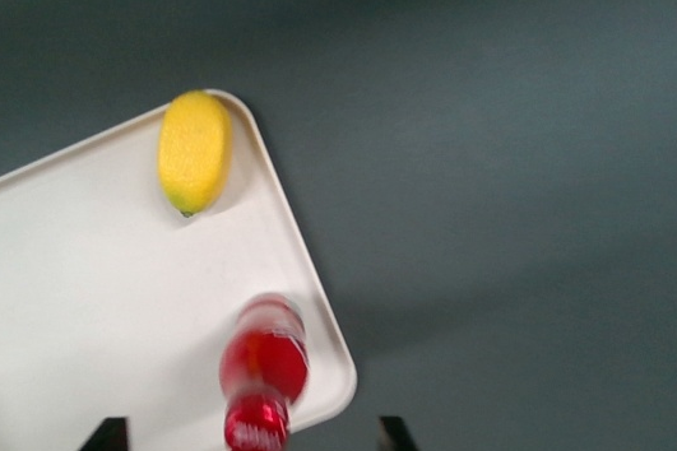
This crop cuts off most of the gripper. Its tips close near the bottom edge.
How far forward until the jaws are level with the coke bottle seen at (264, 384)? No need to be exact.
I'd say 8 centimetres.
